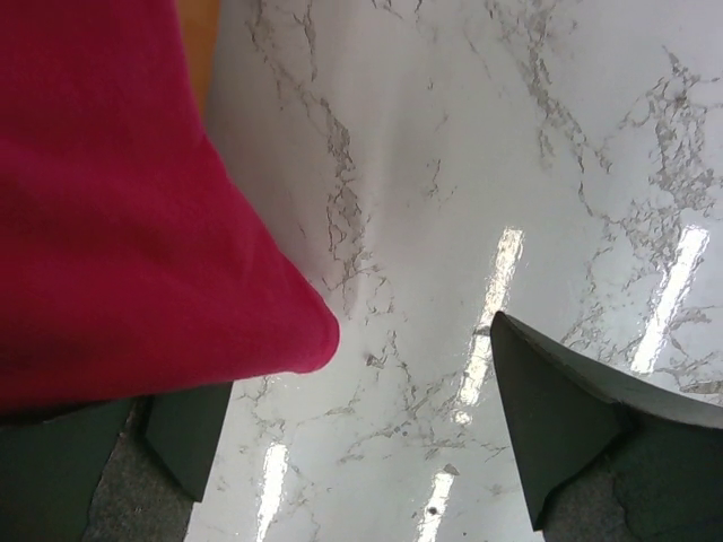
[request] depth of point <312, 390>
A rough figure will do. Say it as you would aloud.
[reply] Ten inches.
[request] Which one is deeper in the image, point <608, 494> or point <543, 366>?
[reply] Point <543, 366>.
[request] what depth is point <203, 468> at
A rough figure will do. Say it as you would aloud.
[reply] Five inches.
[request] Does point <172, 454> or point <29, 498> sit farther from the camera?
[reply] Point <172, 454>.
